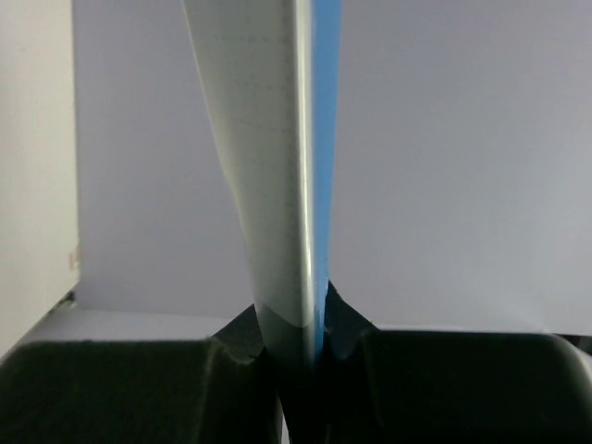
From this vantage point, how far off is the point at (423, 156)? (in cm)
56.0 cm
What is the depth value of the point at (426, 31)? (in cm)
51.1 cm
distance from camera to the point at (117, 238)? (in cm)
57.9 cm
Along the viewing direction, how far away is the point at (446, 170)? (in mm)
569 mm
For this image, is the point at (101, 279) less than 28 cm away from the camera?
No
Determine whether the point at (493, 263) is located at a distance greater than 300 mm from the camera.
Yes
